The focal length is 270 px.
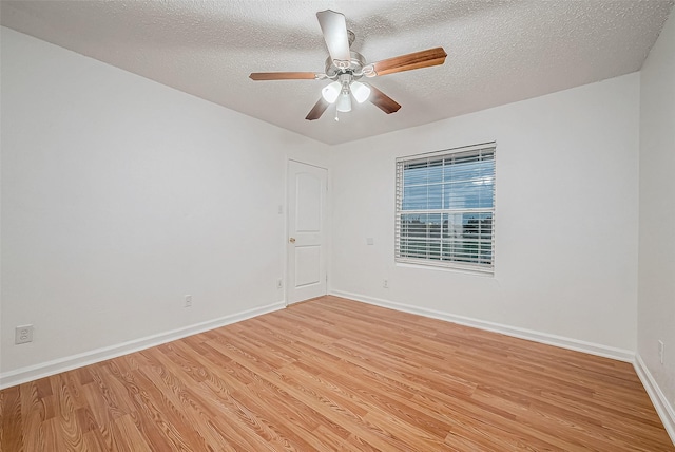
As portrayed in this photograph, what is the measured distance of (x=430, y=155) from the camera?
3.63 m

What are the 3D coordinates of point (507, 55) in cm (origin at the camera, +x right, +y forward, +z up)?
(136, 217, 136)

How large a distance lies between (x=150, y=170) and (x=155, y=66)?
0.93 metres

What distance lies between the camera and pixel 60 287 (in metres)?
2.16

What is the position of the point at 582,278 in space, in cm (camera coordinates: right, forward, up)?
(233, 259, -50)

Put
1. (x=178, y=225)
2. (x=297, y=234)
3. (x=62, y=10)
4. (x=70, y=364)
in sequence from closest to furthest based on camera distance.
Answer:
(x=62, y=10)
(x=70, y=364)
(x=178, y=225)
(x=297, y=234)

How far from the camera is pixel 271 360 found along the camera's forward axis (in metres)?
2.36

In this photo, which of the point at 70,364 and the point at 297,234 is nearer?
the point at 70,364

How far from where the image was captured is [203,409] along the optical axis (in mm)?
1733

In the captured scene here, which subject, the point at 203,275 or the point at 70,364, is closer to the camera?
the point at 70,364

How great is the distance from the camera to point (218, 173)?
3188mm

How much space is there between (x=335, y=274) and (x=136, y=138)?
3199mm

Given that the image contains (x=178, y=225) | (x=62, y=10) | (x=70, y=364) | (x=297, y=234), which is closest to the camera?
(x=62, y=10)

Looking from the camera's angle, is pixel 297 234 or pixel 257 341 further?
pixel 297 234

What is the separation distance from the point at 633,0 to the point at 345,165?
3.32 metres

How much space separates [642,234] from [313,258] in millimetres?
3636

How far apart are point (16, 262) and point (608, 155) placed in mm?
4911

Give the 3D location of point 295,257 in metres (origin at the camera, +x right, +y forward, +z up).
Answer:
(-0.63, 4.11, -0.47)

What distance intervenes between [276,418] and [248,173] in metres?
2.70

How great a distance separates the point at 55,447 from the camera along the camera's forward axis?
4.69 ft

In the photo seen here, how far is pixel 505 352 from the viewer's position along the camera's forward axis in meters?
2.57

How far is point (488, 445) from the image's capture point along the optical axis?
1.46 m

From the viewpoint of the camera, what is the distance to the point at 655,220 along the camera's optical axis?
77.4 inches
